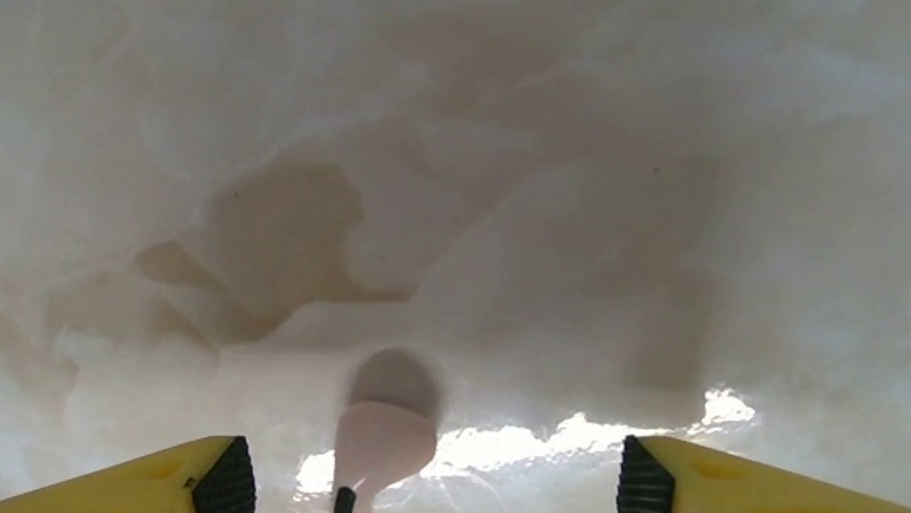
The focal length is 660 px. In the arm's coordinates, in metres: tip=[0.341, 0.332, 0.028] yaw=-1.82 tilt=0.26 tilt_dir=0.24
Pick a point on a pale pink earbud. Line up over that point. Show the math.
Pale pink earbud: at (387, 443)
Where the gripper would land: (450, 406)
Error right in the image ≈ -0.009 m
Error up in the image ≈ -0.002 m
Image right, in the arm's axes = (cos(yaw), sin(yaw)) = (cos(-1.82), sin(-1.82)) = (-0.247, -0.969)
Image up, in the arm's axes = (-sin(yaw), cos(yaw)) = (0.969, -0.247)
Move = error right * image right + error up * image up = -0.009 * (-0.247, -0.969) + (-0.002) * (0.969, -0.247) = (0.000, 0.009) m
New position = tip + move = (0.341, 0.332) + (0.000, 0.009) = (0.341, 0.341) m
Length of the move = sqrt(0.000^2 + 0.009^2) = 0.009 m
Already lined up (within 0.02 m)? 0.009 < 0.02, so yes
